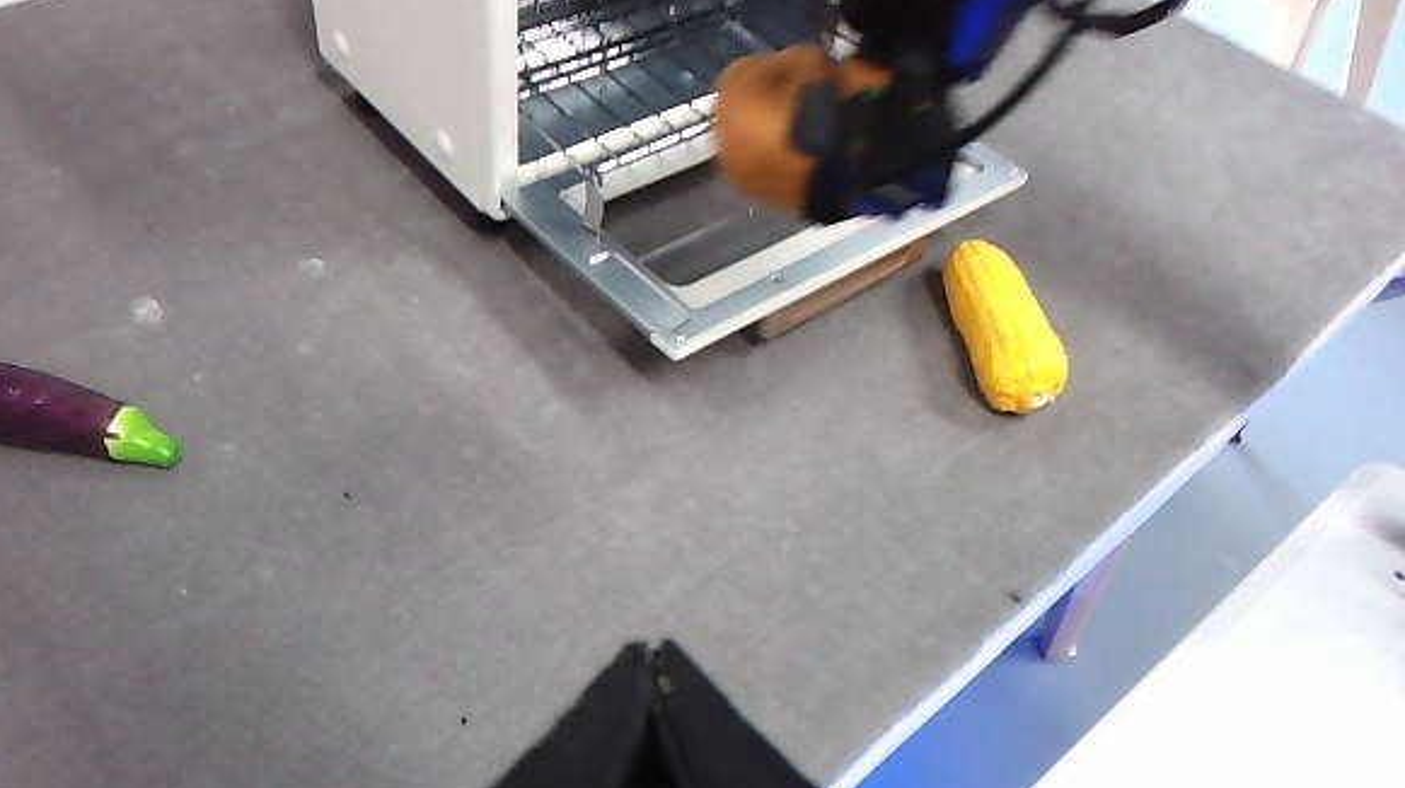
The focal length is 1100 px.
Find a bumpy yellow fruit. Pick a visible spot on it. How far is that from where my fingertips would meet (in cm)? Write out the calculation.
Where the fingertips would meet: at (657, 719), depth ≈ 12.3 cm
Bumpy yellow fruit: at (1014, 346), depth ≈ 59.7 cm
Ahead = object depth − fingertip depth = 59.7 − 12.3 = 47.4 cm
Right of the fingertips ≈ 19.7 cm
Down from the fingertips ≈ -8.9 cm
Straight-line distance = √(ahead² + right² + down²) = √(47.4² + 19.7² + (-8.9)²) = 52.1 cm
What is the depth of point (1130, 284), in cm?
69.9
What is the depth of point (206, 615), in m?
0.491
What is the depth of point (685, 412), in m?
0.596
